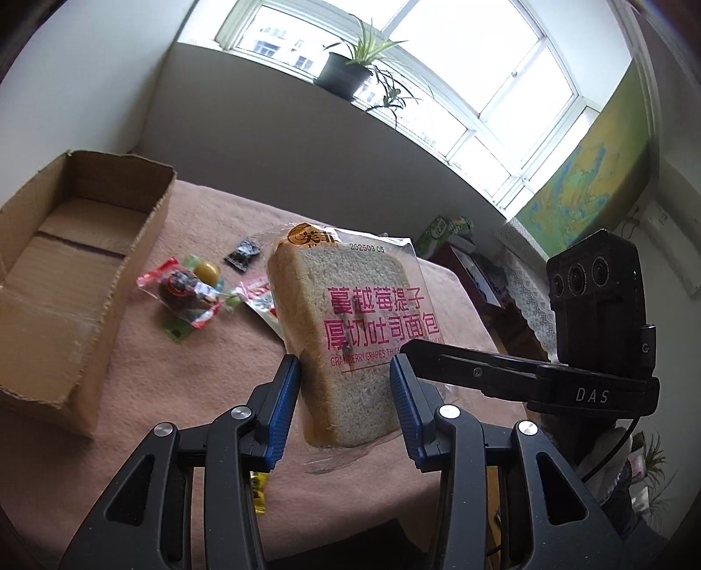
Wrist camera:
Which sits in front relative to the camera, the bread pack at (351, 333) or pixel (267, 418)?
pixel (267, 418)
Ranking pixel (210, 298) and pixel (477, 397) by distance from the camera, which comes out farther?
pixel (477, 397)
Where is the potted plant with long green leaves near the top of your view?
By the window
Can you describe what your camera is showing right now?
A black gripper with blue-tipped fingers holds a wrapped slice of bread above a pinkish cloth surface with small packaged items and an open cardboard box, in a room with a large window.
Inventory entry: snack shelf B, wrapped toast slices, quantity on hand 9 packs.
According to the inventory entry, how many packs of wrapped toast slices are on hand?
9 packs
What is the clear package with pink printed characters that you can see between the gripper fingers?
It is a slice of bread in a clear plastic wrapper.
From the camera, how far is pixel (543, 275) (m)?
1.563 meters
